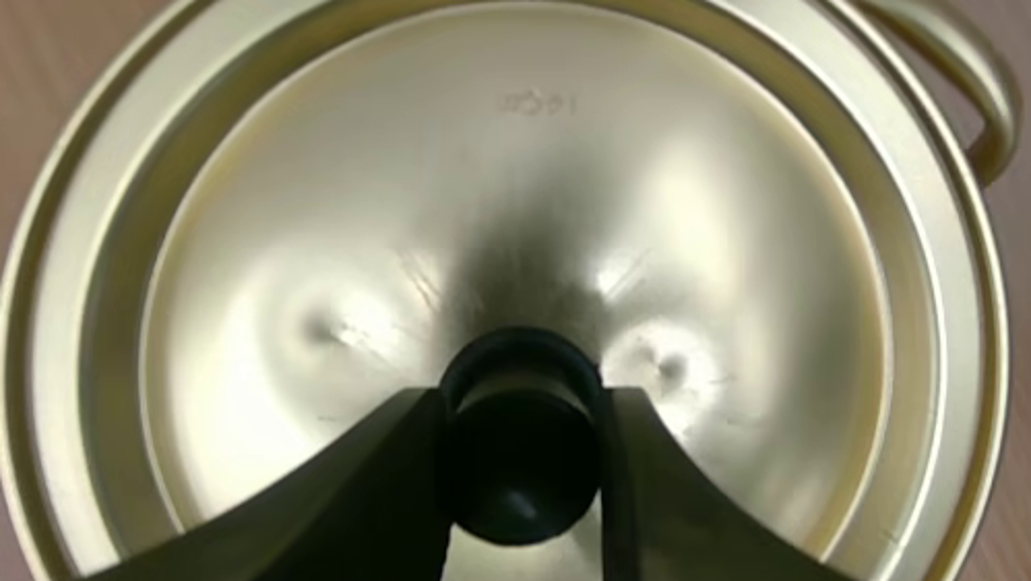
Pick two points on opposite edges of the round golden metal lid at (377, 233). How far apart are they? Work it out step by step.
Actual span: about 15.7 cm
Endpoints: (24, 225), (993, 247)
Span in the image = sqrt((993 - 24)^2 + (247 - 225)^2) = 969 px
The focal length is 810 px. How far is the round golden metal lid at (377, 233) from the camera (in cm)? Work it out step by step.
Distance from the camera = focal length * actual span / span in the image = 810 * 15.7 / 969 = 13.1 cm
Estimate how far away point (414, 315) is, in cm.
13.8
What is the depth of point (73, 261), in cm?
12.6
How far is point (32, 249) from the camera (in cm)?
12.5
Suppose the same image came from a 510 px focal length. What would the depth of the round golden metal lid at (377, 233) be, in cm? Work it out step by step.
Distance from the camera = focal length * actual span / span in the image = 510 * 15.7 / 969 = 8.3 cm
